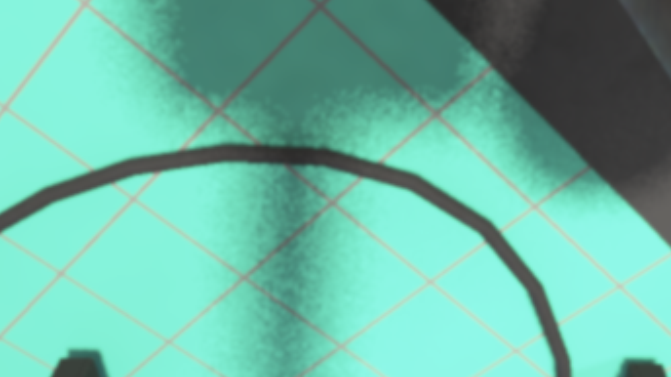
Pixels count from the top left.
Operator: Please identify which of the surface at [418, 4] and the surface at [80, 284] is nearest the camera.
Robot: the surface at [418, 4]
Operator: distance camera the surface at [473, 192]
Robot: 4.8 inches
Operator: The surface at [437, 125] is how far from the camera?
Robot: 4.5 inches
